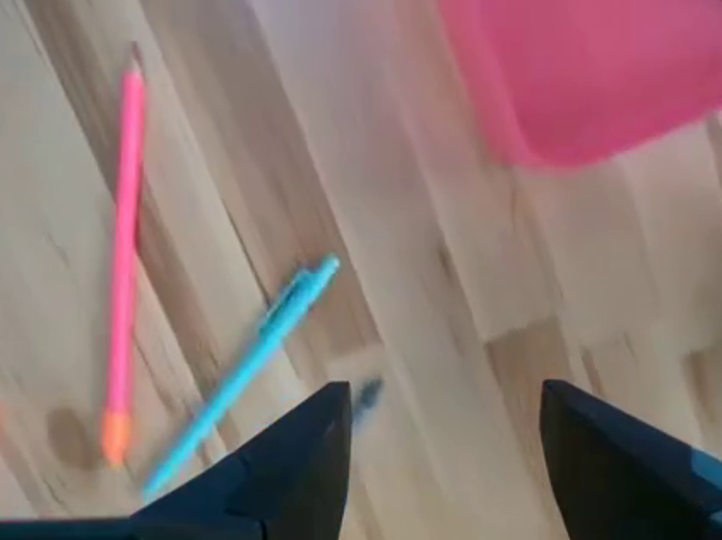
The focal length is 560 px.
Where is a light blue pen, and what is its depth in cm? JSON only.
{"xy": [308, 284], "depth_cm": 25.4}
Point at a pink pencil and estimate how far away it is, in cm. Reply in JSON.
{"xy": [118, 409], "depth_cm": 25.2}
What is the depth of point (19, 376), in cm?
25.2
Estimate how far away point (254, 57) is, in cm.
24.2
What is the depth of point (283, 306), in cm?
25.6
